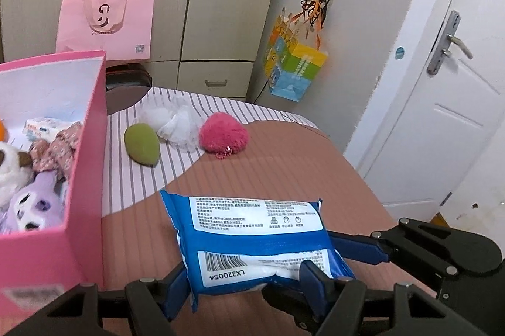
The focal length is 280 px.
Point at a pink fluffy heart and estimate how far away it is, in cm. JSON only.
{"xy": [223, 141], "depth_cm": 33.8}
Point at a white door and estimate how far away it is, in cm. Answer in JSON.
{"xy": [444, 85], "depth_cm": 64.6}
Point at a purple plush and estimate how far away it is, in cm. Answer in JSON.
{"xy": [34, 204], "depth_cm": 18.8}
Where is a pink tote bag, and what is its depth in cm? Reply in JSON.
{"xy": [106, 23], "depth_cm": 64.3}
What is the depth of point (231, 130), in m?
0.338
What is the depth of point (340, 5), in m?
0.636
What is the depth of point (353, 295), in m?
0.087
